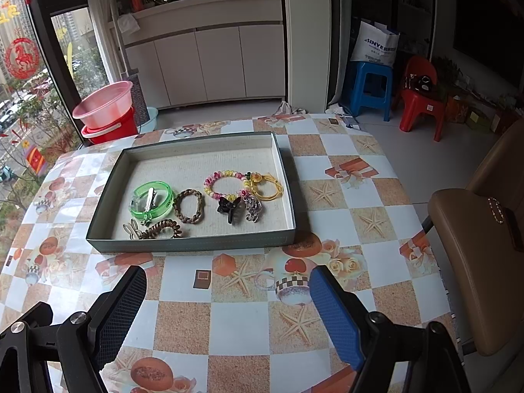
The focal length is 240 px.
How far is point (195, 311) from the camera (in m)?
0.26
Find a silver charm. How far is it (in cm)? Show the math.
Pixel: (253, 206)
Opposite edges: (251, 194), (255, 222)
Span in the image = √((255 - 251)² + (222 - 194)²) = 28 px
Physical span ≈ 4.2 cm
Distance = focal length × physical span / span in the image = 240 × 4.2 / 28 = 36.0 cm
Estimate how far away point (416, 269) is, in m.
0.24
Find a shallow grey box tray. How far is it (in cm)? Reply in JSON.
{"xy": [182, 162], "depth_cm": 42.4}
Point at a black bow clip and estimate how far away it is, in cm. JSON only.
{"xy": [225, 206], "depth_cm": 32.6}
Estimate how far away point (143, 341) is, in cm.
23.7
